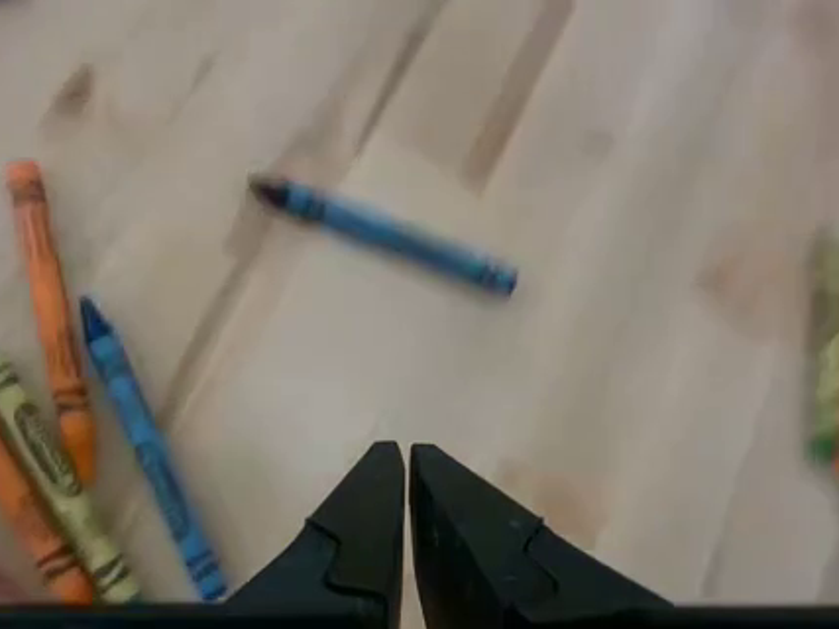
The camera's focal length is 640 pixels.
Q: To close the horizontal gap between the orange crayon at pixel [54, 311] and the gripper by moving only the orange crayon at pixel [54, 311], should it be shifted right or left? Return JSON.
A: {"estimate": "right"}
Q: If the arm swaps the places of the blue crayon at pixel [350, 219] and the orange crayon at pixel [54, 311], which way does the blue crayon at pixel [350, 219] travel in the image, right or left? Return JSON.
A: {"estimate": "left"}
